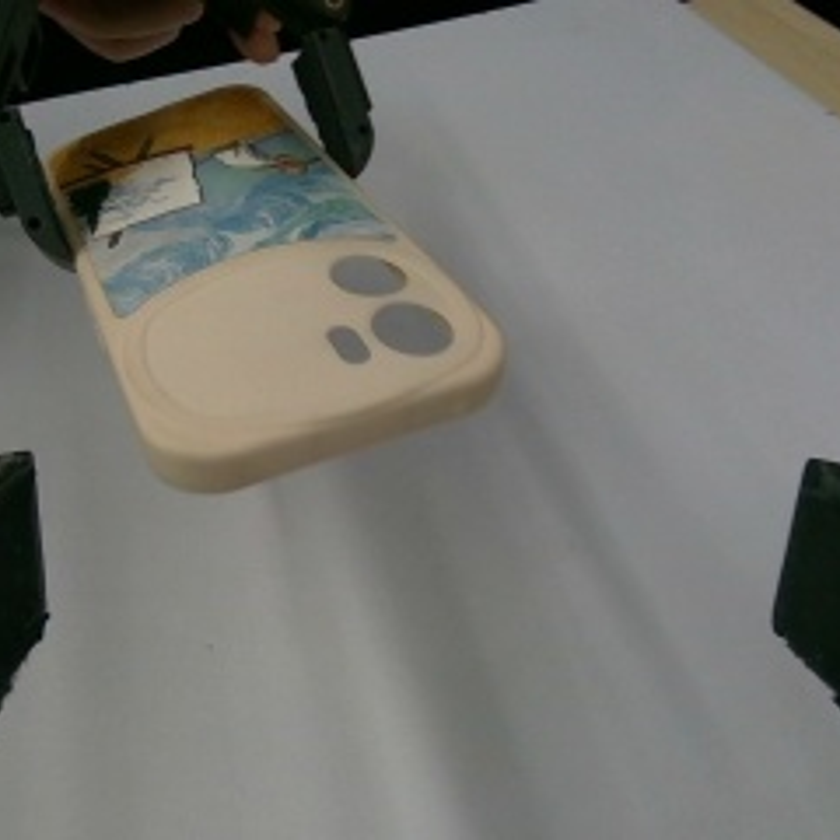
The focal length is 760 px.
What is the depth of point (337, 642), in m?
0.250
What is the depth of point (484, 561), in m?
0.260
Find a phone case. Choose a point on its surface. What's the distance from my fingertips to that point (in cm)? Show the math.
Where the fingertips would meet: pixel (391, 463), depth: about 11.2 cm
Phone case: pixel (299, 341), depth: about 15.8 cm
Forward = object depth - fingertip depth = 15.8 - 11.2 = 4.6 cm
Right of the fingertips: about -1.5 cm
Down from the fingertips: about -2.3 cm
Distance = sqrt(forward^2 + right^2 + down^2) = sqrt(4.6^2 + (-1.5)^2 + (-2.3)^2) = 5.4 cm
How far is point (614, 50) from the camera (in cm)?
46.1
